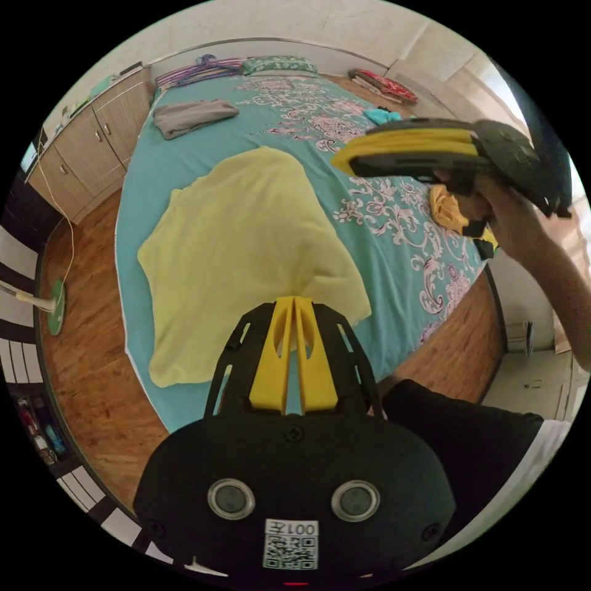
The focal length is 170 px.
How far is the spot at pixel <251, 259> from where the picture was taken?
200 mm.
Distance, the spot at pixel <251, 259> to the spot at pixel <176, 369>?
166 mm.
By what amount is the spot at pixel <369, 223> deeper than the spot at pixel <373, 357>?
53 mm.
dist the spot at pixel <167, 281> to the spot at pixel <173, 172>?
241 mm.
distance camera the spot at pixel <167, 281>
186 mm.
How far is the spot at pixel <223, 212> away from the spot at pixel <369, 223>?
234 mm.
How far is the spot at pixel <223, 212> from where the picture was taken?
206 mm.
